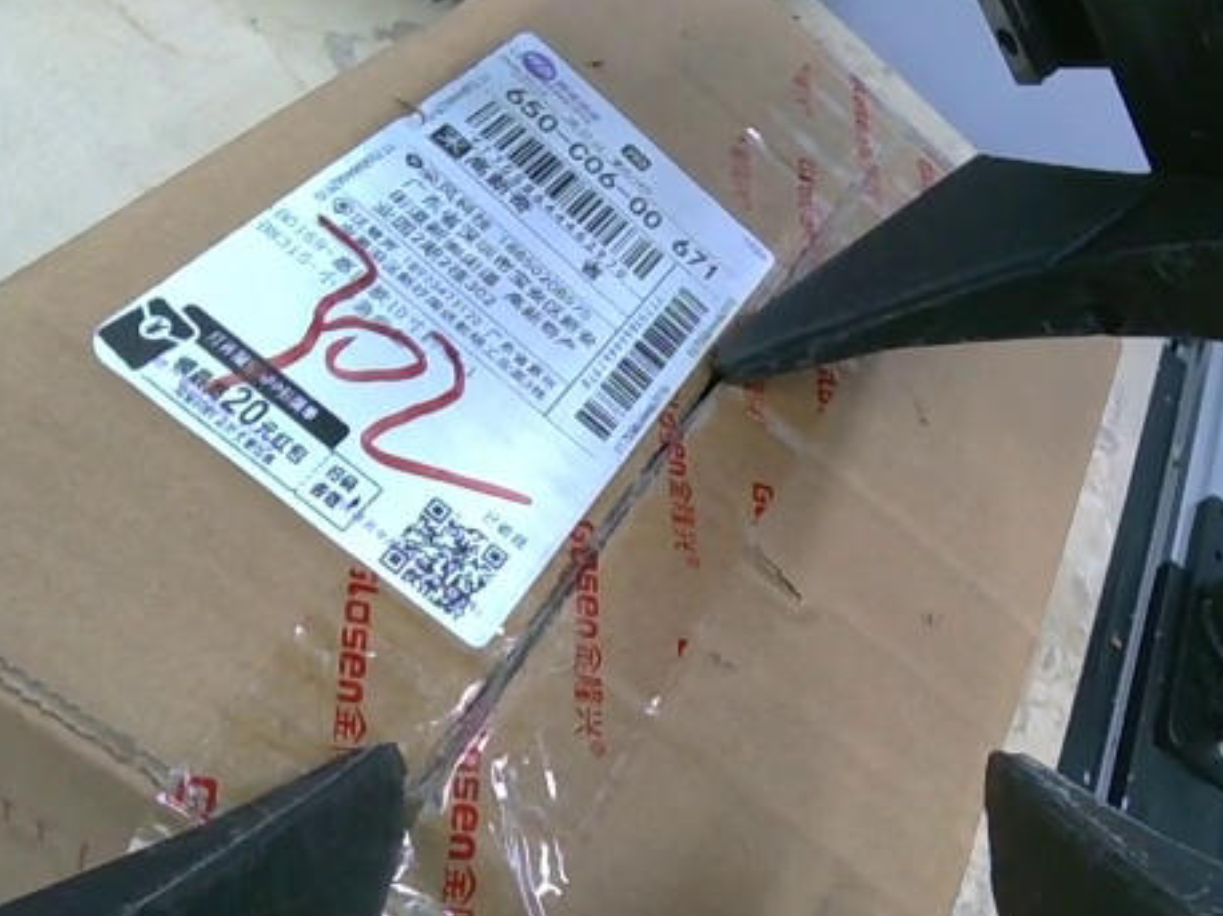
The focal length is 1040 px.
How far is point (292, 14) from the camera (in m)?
0.422
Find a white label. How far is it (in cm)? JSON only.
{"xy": [444, 337], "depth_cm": 17.5}
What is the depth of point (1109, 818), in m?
0.113
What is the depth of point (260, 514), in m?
0.147
